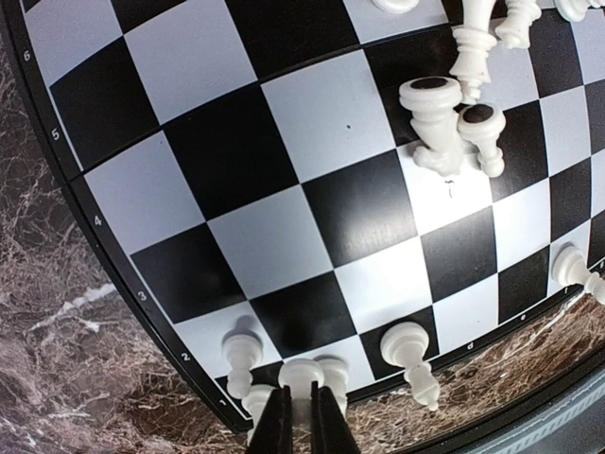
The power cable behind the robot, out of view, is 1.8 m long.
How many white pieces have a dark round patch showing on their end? Two.
Next, the distance between the chessboard @ (236, 142) and the spot at pixel (232, 252). 3.5 centimetres
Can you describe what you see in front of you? I see a black and white chessboard with white chess pieces scattered on it, some of them clustered along the bottom edge and others toward the upper right. The board rests on a brown, marble-patterned surface, and dark gripper fingers reach in from the bottom of the view.
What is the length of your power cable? 1.8 m
